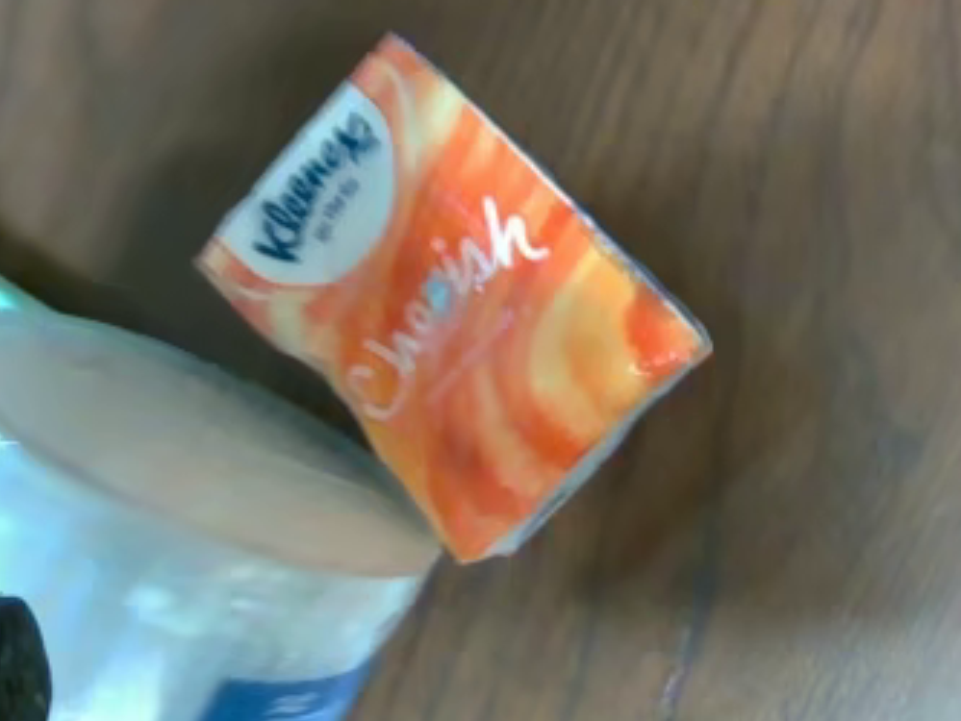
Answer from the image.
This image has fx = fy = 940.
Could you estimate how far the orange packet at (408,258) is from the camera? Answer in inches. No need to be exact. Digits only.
6
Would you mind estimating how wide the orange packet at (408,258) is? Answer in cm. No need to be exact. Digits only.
5
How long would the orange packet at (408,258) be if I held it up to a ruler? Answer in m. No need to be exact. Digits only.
0.07
